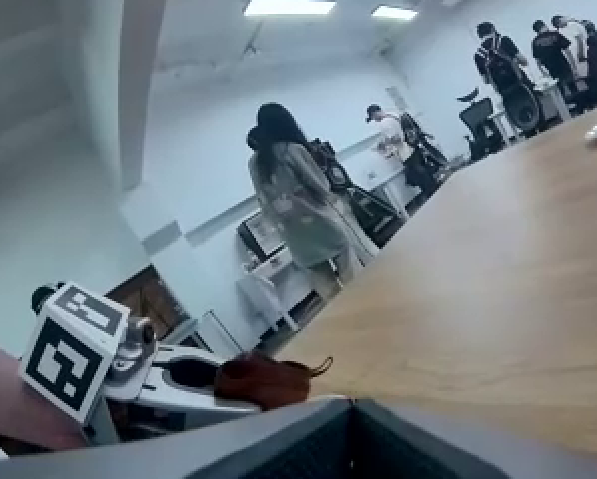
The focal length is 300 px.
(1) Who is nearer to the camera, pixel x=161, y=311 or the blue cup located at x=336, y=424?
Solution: No blue cup in view, so I can't say.
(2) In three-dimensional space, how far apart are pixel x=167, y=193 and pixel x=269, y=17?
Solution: 2.11 metres
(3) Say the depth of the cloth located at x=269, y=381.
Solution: 0.23 metres
